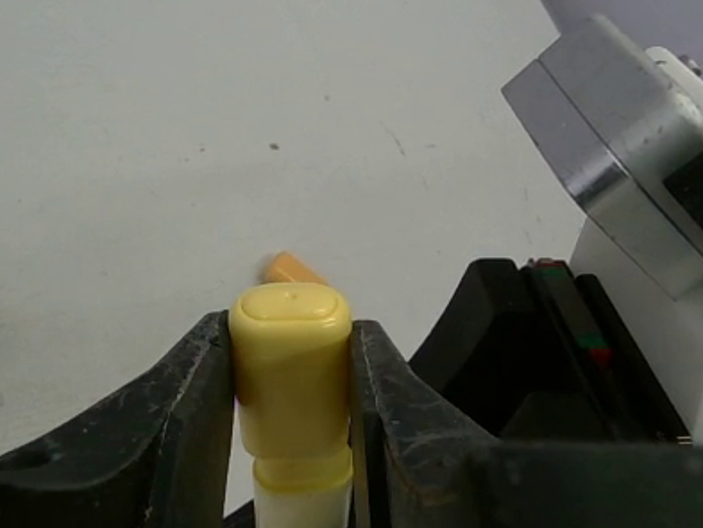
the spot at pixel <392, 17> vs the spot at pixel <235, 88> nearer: the spot at pixel <235, 88>
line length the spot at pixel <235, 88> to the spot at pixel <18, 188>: 0.18 m
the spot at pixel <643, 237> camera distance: 0.12 m
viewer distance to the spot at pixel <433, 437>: 0.08 m
